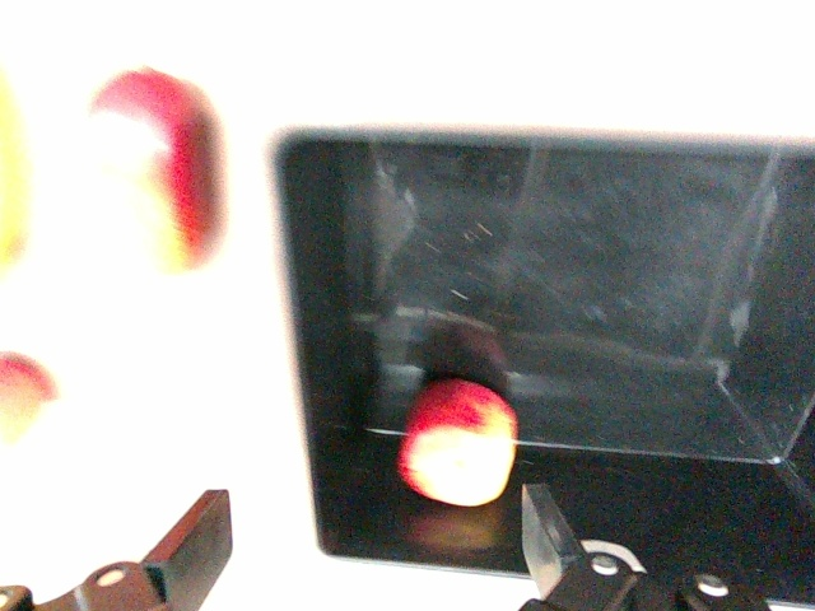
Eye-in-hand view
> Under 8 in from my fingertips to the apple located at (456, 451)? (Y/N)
Y
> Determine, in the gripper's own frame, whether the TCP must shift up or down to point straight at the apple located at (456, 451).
down
